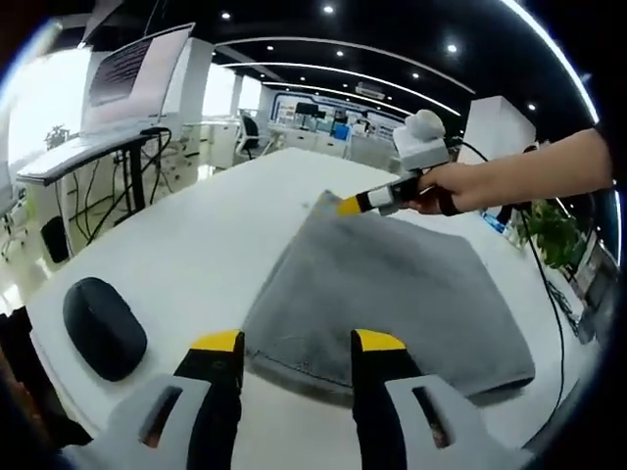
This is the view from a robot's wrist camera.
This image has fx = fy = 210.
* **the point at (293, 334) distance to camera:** 150 millimetres
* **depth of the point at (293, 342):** 144 millimetres
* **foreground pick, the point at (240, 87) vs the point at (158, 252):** the point at (158, 252)
